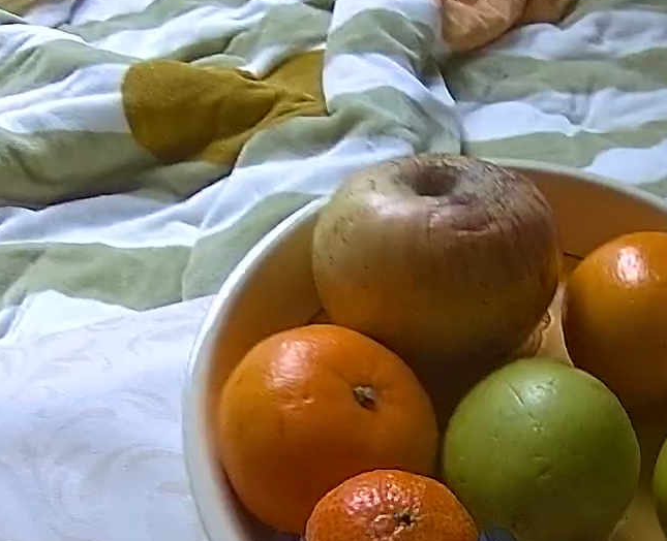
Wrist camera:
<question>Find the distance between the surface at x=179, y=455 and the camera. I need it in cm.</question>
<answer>22.5</answer>
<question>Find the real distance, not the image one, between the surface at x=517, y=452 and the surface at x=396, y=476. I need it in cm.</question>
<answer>3.9</answer>
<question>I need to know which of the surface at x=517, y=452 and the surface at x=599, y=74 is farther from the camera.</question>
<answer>surface at x=599, y=74</answer>
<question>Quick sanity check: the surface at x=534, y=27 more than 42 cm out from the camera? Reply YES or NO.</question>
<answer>YES</answer>
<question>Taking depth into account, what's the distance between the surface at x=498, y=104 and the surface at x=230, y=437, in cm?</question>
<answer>57.5</answer>
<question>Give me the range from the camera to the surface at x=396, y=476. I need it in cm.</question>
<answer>14.1</answer>
